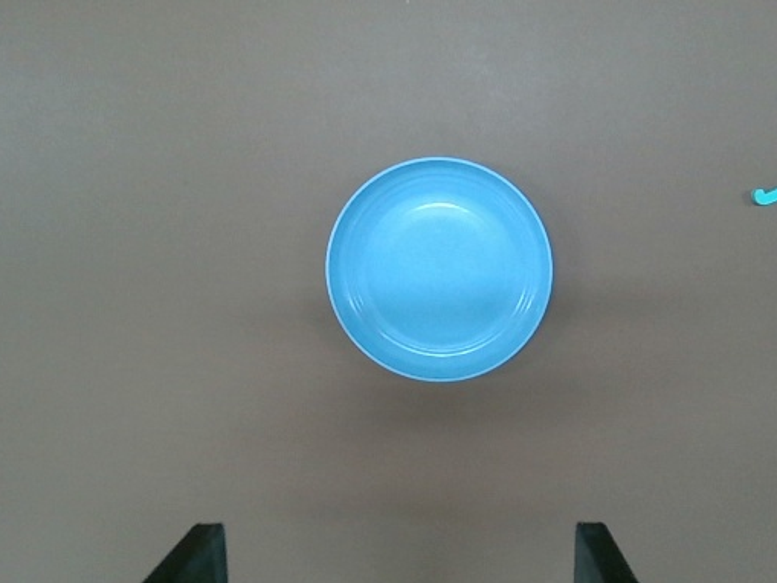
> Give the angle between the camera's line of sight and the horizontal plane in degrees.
76
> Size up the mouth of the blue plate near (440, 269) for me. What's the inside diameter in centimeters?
18.6
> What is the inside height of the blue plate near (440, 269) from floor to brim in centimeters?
1.7
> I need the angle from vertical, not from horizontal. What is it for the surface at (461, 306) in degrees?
88
